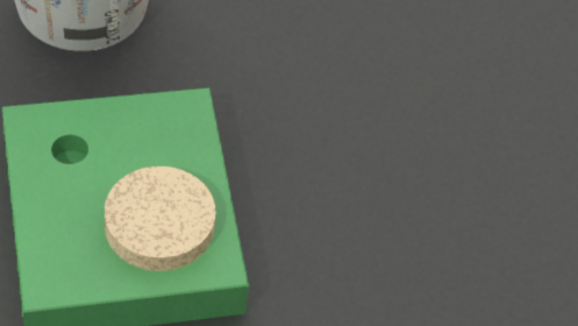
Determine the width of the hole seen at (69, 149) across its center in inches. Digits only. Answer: 0.5
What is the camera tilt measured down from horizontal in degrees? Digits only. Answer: 53
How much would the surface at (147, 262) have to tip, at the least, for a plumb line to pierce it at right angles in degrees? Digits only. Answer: 89
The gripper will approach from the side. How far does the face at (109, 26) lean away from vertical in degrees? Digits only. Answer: 8
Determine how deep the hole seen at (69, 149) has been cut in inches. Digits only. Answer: 0.3
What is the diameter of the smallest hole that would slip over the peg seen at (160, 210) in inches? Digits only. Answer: 1.3
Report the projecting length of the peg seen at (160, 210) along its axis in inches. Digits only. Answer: 0.3
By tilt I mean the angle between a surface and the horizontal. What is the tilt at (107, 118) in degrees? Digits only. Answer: 0
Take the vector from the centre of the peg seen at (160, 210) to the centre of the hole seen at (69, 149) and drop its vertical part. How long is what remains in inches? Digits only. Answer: 1.6
